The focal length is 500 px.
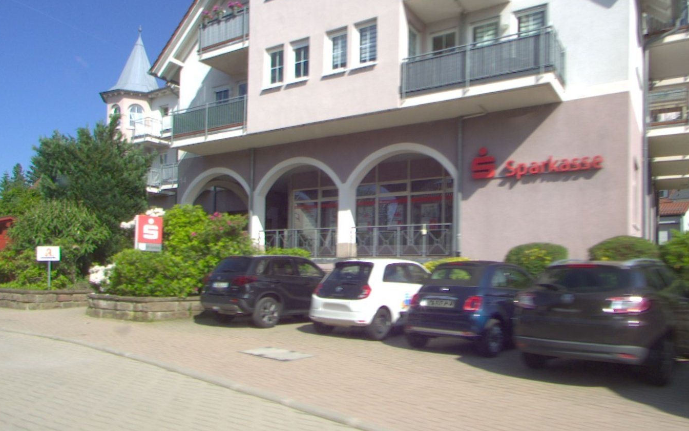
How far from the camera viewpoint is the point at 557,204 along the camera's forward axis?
41.2 feet

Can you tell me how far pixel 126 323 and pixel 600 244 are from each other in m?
11.0

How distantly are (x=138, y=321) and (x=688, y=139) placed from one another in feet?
55.3

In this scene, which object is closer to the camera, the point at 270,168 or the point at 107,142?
the point at 270,168

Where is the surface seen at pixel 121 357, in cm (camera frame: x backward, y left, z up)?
(-802, 351, -216)

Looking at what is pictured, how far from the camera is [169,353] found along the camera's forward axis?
27.0ft

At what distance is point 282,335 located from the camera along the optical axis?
33.1 feet

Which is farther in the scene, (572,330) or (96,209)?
(96,209)

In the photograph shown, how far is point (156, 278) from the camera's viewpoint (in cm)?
1257

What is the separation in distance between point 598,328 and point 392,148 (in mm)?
10690

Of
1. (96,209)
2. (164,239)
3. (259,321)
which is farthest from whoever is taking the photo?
(96,209)

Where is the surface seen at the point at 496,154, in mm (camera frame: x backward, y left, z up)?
(-13548, -4137, 1578)

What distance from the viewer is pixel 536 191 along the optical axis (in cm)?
1288

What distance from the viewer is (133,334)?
1039 centimetres

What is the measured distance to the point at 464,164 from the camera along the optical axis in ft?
46.4

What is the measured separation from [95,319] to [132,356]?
5597 millimetres

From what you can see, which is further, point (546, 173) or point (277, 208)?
point (277, 208)

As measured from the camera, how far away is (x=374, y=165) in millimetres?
16114

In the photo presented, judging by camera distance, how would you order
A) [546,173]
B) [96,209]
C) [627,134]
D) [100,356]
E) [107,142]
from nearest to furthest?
[100,356] → [627,134] → [546,173] → [96,209] → [107,142]

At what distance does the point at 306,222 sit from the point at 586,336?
15.4 metres

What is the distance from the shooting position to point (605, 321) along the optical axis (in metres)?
5.39

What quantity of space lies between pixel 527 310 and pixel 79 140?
66.4 ft

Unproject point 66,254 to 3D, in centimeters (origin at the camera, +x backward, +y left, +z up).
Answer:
(-1649, 878, -122)
